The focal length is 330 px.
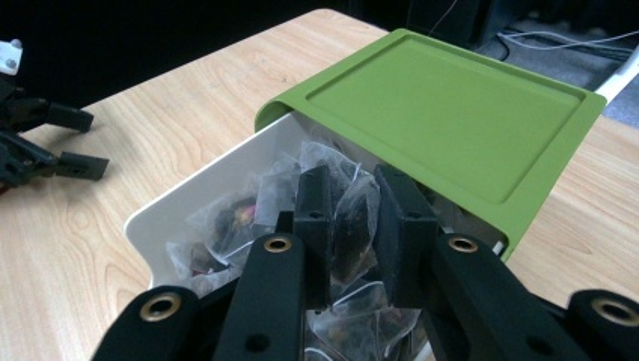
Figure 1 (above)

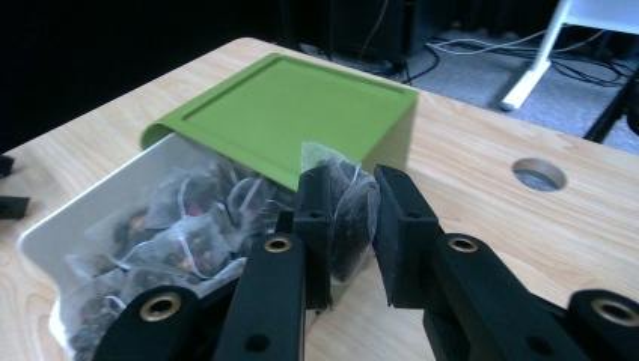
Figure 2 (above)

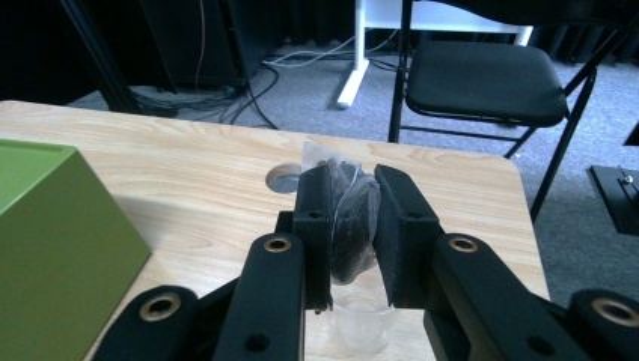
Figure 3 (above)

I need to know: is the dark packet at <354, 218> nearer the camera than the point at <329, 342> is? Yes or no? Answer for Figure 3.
Yes.

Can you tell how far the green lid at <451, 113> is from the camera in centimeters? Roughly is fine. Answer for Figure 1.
18

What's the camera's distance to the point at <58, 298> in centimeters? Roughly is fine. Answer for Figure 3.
22

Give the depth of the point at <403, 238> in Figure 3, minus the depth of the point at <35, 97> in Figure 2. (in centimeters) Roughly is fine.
-70

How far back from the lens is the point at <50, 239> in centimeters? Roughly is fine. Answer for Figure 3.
21

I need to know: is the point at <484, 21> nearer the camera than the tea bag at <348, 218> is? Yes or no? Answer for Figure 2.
No.

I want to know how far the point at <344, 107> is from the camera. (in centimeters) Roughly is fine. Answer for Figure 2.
23

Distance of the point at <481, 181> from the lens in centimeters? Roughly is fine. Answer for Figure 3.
35

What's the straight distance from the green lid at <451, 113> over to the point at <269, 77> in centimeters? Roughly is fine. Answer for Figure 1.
32

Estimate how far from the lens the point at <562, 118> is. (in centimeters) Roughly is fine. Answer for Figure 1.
17

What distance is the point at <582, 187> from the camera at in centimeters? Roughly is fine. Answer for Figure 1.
29

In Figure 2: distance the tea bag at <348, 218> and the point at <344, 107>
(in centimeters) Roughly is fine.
14

